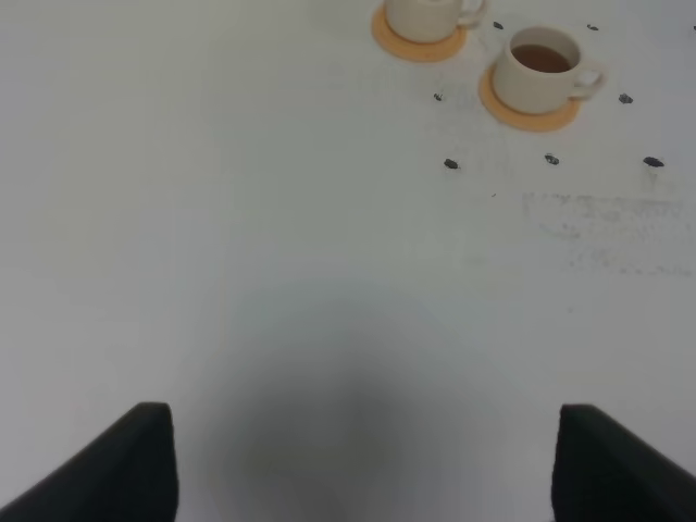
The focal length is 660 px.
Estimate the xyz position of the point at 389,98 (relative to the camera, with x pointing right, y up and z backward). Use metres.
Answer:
(0.030, 0.110, -0.460)

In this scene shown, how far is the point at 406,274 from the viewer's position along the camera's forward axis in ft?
1.219

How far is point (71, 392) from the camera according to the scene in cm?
31.9

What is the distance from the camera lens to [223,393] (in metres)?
0.323

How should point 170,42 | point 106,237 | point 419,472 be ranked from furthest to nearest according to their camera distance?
point 170,42
point 106,237
point 419,472

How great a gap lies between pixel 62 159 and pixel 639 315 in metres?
0.349

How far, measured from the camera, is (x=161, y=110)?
438 mm

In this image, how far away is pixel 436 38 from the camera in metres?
0.480

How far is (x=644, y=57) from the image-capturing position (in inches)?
19.88

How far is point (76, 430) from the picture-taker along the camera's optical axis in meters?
0.308

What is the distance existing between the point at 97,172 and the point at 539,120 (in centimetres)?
28.8

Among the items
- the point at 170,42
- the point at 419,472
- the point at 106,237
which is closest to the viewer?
the point at 419,472

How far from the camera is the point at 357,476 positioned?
303 millimetres

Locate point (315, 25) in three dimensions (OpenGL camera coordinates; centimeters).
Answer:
(-2.3, 17.5, -50.3)

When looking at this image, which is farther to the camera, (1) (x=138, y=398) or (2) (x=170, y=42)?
(2) (x=170, y=42)

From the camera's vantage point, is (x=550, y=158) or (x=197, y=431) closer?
(x=197, y=431)

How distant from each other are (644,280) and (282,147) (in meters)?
0.231

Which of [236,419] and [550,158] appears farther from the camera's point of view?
[550,158]

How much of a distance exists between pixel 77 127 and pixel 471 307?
27.0 cm

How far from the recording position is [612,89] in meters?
0.480

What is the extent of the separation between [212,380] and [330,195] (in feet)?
0.449

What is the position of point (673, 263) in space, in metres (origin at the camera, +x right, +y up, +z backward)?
(0.190, -0.004, -0.388)
